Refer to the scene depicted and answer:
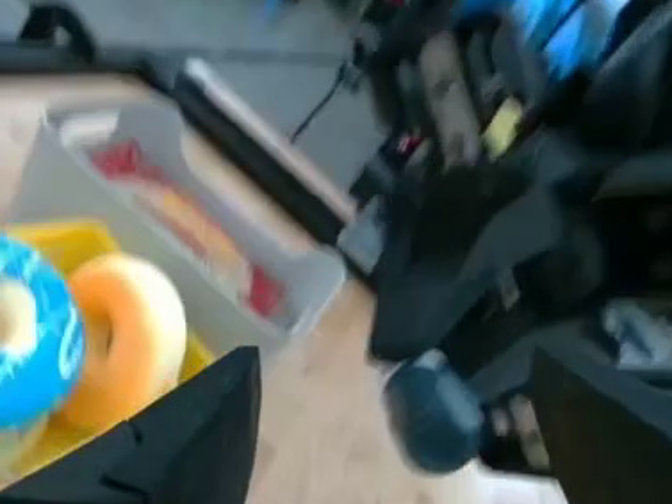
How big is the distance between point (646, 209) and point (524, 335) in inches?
2.32

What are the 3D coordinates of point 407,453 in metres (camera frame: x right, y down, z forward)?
(0.016, 0.047, 0.132)

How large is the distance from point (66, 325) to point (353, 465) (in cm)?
23.7

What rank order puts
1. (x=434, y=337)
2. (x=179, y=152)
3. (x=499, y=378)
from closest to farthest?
(x=434, y=337) < (x=499, y=378) < (x=179, y=152)

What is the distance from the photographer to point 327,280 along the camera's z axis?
419 millimetres

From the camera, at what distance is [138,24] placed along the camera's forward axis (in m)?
3.10

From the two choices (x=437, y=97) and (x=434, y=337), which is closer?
(x=434, y=337)

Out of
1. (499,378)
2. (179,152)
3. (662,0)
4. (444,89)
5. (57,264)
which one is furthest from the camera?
(179,152)

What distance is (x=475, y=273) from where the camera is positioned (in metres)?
0.16

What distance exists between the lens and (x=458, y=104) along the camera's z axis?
19.3cm

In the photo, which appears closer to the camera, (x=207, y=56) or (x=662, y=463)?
(x=662, y=463)

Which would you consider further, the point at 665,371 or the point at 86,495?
the point at 665,371

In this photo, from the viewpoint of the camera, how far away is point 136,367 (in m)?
0.26

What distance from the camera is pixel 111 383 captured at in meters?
0.26

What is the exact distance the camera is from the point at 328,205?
0.68 metres

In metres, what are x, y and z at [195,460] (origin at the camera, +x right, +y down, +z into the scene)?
(-0.018, 0.026, 0.072)

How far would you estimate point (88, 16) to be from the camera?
9.048 ft

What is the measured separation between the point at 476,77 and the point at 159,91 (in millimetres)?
498

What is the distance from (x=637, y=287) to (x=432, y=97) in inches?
3.79

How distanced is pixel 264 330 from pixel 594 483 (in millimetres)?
239

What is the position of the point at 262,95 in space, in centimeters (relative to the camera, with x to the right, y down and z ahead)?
(-42.2, -90.3, 335.4)

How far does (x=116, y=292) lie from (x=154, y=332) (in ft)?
0.09

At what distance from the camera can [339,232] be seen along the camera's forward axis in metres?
0.63
